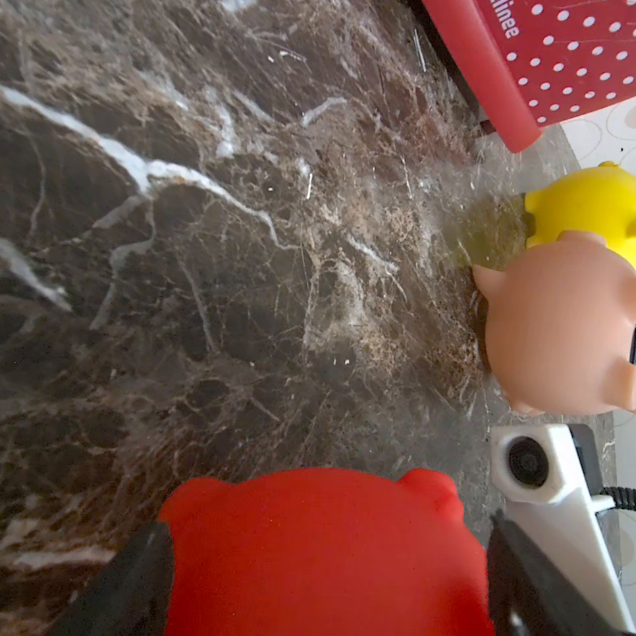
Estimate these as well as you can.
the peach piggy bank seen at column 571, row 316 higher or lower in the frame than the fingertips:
Higher
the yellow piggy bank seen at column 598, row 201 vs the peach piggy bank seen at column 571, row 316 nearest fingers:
The peach piggy bank
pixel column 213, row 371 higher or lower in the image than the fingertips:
Higher
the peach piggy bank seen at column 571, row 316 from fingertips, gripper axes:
Right by 0.151 m; down by 0.045 m; forward by 0.174 m
